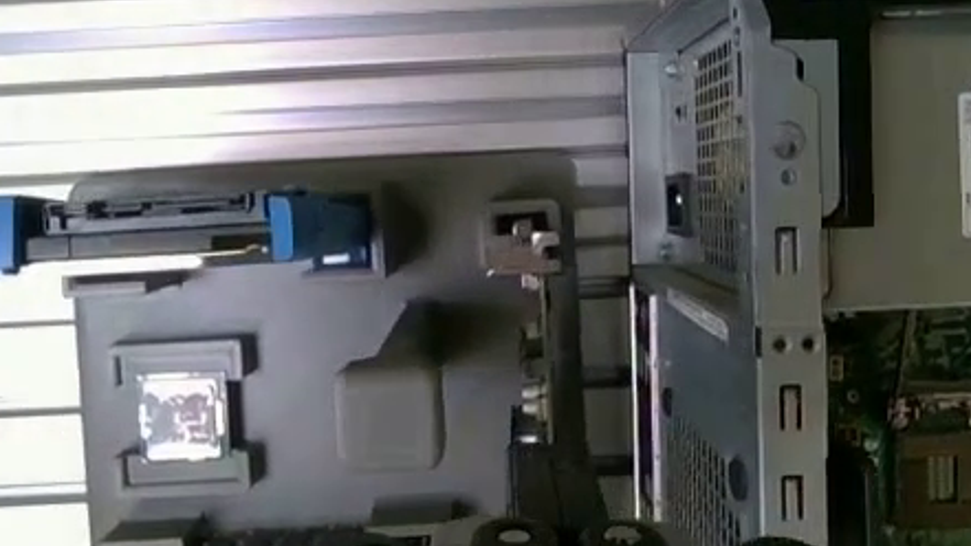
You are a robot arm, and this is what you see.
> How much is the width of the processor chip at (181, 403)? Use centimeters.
3.6 cm
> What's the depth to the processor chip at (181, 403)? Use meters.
0.361 m
